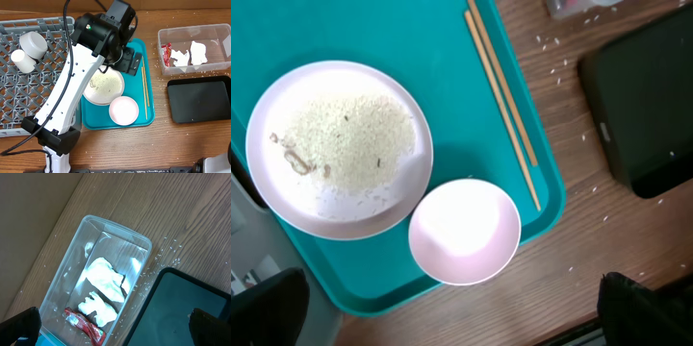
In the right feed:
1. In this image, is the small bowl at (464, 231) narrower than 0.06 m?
No.
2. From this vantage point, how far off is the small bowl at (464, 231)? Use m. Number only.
0.366
